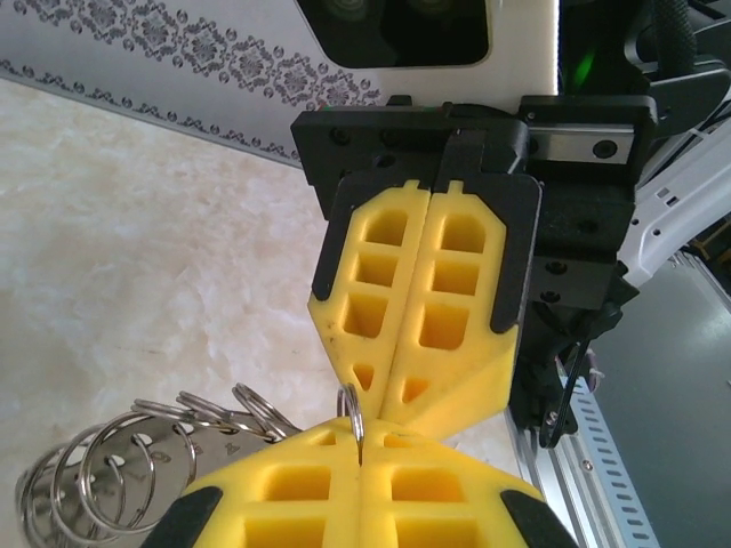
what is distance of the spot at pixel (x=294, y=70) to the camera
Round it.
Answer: About 59 cm.
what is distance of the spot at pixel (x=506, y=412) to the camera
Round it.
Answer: About 43 cm.
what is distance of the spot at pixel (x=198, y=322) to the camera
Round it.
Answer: About 38 cm.
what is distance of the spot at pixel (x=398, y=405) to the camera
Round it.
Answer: About 10 cm.
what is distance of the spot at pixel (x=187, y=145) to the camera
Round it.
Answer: About 54 cm.
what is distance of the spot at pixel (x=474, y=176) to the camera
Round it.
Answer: About 11 cm.
